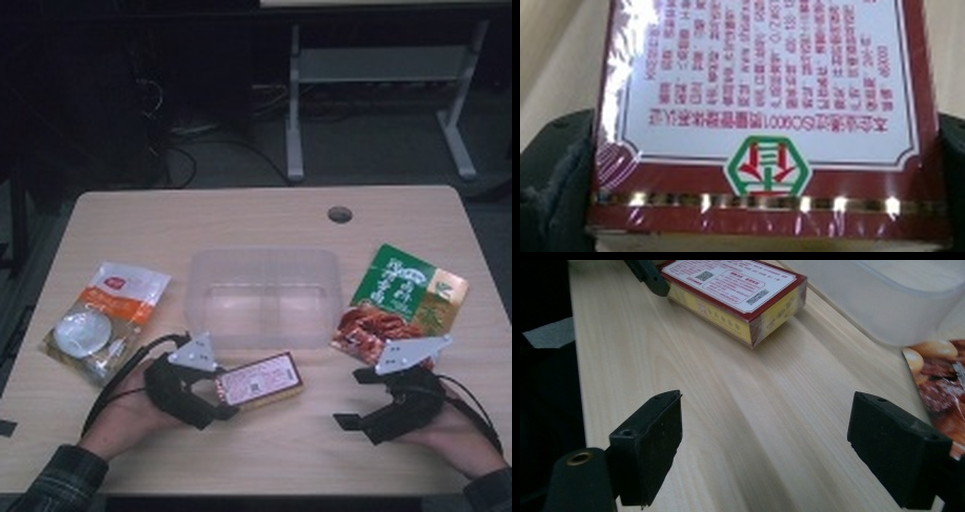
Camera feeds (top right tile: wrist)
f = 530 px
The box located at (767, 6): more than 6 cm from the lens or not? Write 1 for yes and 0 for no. 1
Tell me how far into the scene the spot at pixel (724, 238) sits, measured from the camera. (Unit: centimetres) 7.8 cm
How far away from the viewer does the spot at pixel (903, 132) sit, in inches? 3.1 in
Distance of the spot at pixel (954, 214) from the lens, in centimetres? 8.0 cm
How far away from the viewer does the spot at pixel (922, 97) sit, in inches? 3.2 in
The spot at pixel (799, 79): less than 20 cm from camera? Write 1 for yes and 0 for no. 1
